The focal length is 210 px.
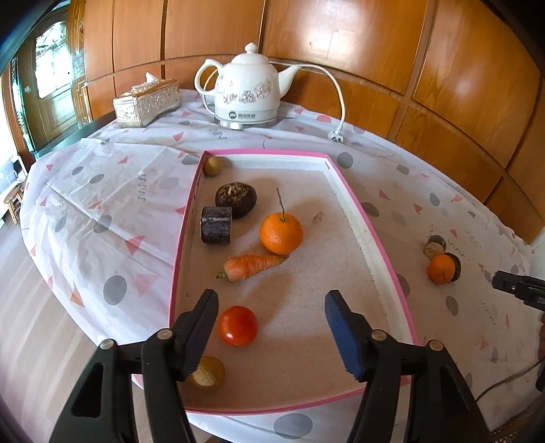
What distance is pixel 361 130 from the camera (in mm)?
433

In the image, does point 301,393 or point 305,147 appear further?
point 305,147

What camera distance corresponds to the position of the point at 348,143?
428mm

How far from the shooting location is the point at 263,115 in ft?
1.30

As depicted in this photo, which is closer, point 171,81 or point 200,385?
point 200,385

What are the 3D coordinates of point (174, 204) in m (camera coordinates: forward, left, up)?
(0.240, 0.120, 0.042)

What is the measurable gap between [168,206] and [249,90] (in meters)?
0.29

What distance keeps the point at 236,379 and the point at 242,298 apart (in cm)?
6.9

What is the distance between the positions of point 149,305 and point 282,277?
0.413ft

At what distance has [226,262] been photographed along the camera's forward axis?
0.565 feet

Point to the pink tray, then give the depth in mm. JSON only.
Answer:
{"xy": [184, 231], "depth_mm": 180}

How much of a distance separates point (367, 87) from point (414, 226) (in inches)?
14.00

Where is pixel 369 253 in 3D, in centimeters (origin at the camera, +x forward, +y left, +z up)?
(20.7, -10.5, -1.6)

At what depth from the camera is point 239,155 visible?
0.935ft

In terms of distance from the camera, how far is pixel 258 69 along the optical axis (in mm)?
322

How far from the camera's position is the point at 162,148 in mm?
314

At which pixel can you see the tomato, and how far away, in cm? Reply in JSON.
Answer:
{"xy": [237, 325], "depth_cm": 13.6}

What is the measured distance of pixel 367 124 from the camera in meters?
0.44

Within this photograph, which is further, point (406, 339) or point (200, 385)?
point (406, 339)
